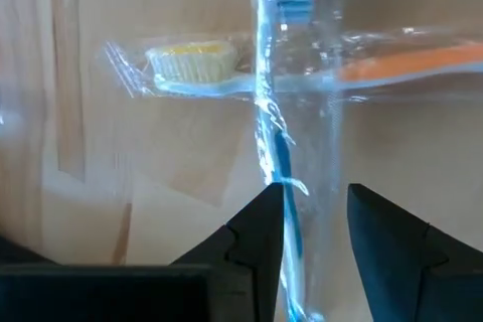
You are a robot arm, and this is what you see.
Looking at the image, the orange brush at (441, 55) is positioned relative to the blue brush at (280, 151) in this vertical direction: up.
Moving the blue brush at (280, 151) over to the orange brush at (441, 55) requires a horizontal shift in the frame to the right.
